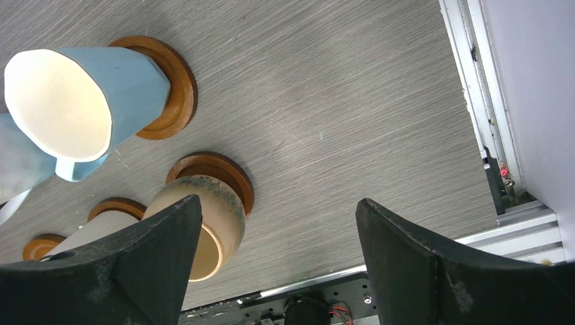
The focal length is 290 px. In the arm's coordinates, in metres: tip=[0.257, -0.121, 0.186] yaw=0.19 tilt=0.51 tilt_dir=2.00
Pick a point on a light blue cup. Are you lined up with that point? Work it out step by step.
Light blue cup: pixel (87, 93)
Going straight down, the gripper lands at: (302, 121)
Error right in the image ≈ -0.145 m
Error up in the image ≈ 0.044 m
Image right, in the arm's axes = (cos(yaw), sin(yaw)) = (cos(0.19), sin(0.19)) = (0.982, 0.189)
Image up, in the arm's axes = (-sin(yaw), cos(yaw)) = (-0.189, 0.982)
Move = error right * image right + error up * image up = -0.145 * (0.982, 0.189) + 0.044 * (-0.189, 0.982) = (-0.151, 0.016) m
New position = tip + move = (0.257, -0.121) + (-0.151, 0.016) = (0.106, -0.105) m
Length of the move = sqrt((-0.151)^2 + 0.016^2) = 0.152 m
Lined up (within 0.02 m)? 0.152 >= 0.02, so no
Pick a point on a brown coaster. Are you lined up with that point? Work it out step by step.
Brown coaster: pixel (210, 164)
Going straight down, the gripper lands at: (302, 121)
Error right in the image ≈ -0.103 m
Error up in the image ≈ -0.050 m
Image right, in the arm's axes = (cos(yaw), sin(yaw)) = (cos(0.19), sin(0.19)) = (0.982, 0.189)
Image up, in the arm's axes = (-sin(yaw), cos(yaw)) = (-0.189, 0.982)
Move = error right * image right + error up * image up = -0.103 * (0.982, 0.189) + (-0.050) * (-0.189, 0.982) = (-0.092, -0.069) m
New position = tip + move = (0.257, -0.121) + (-0.092, -0.069) = (0.165, -0.190) m
Length of the move = sqrt((-0.092)^2 + (-0.069)^2) = 0.115 m
Lined up (within 0.02 m)? 0.115 >= 0.02, so no
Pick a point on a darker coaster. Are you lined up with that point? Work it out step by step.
Darker coaster: pixel (126, 206)
Going straight down, the gripper lands at: (302, 121)
Error right in the image ≈ -0.226 m
Error up in the image ≈ -0.116 m
Image right, in the arm's axes = (cos(yaw), sin(yaw)) = (cos(0.19), sin(0.19)) = (0.982, 0.189)
Image up, in the arm's axes = (-sin(yaw), cos(yaw)) = (-0.189, 0.982)
Move = error right * image right + error up * image up = -0.226 * (0.982, 0.189) + (-0.116) * (-0.189, 0.982) = (-0.200, -0.157) m
New position = tip + move = (0.257, -0.121) + (-0.200, -0.157) = (0.057, -0.278) m
Length of the move = sqrt((-0.200)^2 + (-0.157)^2) = 0.254 m
Lined up (within 0.02 m)? 0.254 >= 0.02, so no
